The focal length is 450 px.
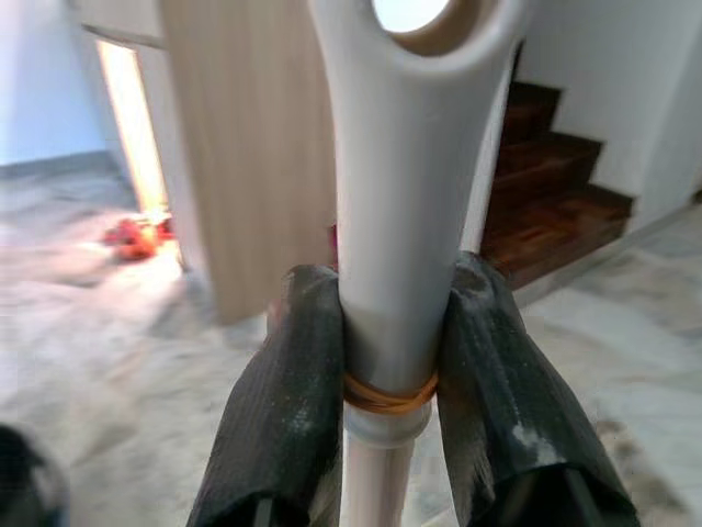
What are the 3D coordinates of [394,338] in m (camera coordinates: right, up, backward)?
(0.006, -0.014, -0.079)

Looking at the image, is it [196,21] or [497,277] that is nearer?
[497,277]

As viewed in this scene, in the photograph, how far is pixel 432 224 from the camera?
0.223ft

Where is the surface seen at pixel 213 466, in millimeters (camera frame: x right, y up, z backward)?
(-20, -28, -60)

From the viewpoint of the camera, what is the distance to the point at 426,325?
3.13 inches

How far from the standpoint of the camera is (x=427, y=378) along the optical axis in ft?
0.290

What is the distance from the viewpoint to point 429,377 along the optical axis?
3.49 inches

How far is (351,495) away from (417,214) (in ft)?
0.293

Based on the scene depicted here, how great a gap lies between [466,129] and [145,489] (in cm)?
108.0

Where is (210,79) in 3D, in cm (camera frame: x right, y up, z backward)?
(-33.9, 41.2, -101.1)

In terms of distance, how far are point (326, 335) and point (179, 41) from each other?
1.070 metres

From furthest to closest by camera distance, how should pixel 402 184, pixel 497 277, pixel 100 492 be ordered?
1. pixel 100 492
2. pixel 497 277
3. pixel 402 184

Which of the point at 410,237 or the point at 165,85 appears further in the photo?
the point at 165,85

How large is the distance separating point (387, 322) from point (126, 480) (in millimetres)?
1077

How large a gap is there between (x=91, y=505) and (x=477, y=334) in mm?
1097

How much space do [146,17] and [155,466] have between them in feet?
3.288

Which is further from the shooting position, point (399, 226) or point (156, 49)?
point (156, 49)

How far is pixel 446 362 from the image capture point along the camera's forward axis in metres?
0.077

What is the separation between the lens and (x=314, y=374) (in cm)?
6.4

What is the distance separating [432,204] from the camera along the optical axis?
0.066 metres

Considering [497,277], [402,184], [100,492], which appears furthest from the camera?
[100,492]

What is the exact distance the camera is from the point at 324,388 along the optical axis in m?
0.063

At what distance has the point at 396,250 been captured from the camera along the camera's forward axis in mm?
70
